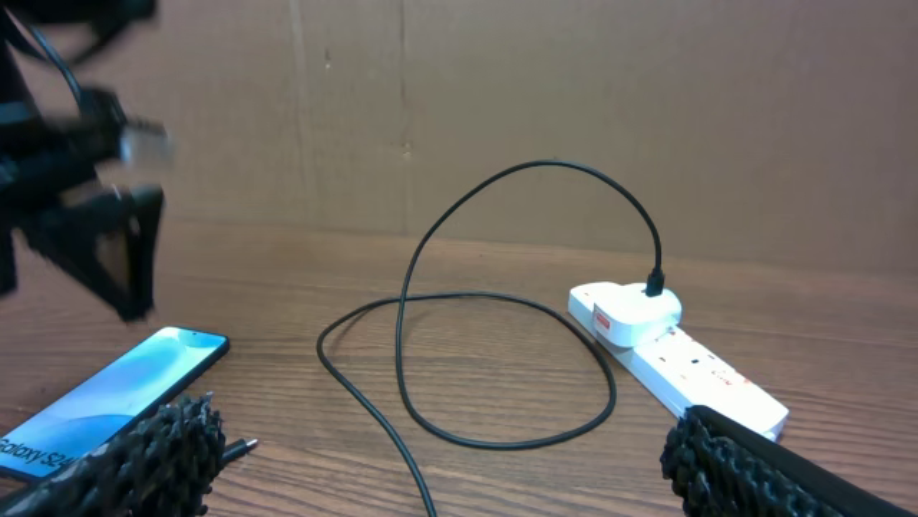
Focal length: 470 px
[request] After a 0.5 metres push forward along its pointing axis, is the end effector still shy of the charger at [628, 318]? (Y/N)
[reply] N
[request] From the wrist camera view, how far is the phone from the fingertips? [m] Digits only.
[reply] 0.372
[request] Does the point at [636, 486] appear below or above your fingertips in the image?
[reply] below
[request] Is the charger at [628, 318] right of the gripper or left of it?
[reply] right
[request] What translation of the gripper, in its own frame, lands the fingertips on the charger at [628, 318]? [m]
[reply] right by 0.138; down by 0.129; forward by 0.249
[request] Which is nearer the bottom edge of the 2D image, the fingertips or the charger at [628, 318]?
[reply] the fingertips
